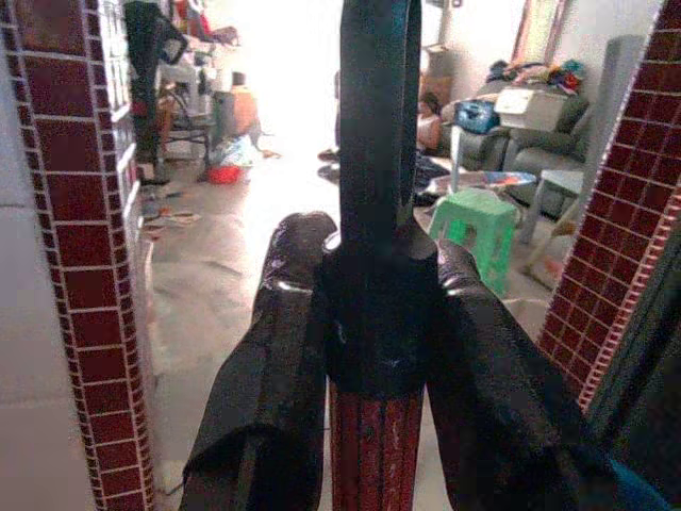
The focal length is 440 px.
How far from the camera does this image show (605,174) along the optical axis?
2.921ft

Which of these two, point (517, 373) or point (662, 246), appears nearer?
point (517, 373)

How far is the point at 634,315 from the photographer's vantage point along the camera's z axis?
2.852 feet

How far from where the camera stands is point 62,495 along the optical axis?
0.585m

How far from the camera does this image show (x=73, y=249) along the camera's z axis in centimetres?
45.1

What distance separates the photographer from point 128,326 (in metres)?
0.500

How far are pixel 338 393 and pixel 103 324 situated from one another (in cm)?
49.0

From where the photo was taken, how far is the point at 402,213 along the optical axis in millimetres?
75

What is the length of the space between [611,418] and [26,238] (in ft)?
3.823

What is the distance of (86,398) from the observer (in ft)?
1.727

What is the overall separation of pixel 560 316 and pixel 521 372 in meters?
1.061

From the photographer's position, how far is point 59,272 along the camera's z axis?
0.457m

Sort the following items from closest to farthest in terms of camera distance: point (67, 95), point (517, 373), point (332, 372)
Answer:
point (517, 373) < point (332, 372) < point (67, 95)

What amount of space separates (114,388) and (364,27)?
0.580 metres

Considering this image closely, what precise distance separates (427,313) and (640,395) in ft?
3.708

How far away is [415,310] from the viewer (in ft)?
0.251

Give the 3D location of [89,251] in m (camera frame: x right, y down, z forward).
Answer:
(-0.270, -0.001, 0.456)

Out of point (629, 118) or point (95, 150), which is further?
point (629, 118)

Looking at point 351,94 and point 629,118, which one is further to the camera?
point 629,118

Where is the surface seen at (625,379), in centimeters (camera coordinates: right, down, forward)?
(61.1, 27.7, 95.1)

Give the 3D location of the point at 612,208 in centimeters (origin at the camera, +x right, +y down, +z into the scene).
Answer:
(53.9, -9.1, 88.0)

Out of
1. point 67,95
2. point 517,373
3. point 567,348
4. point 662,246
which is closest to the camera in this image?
point 517,373

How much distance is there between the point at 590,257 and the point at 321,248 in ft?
3.267
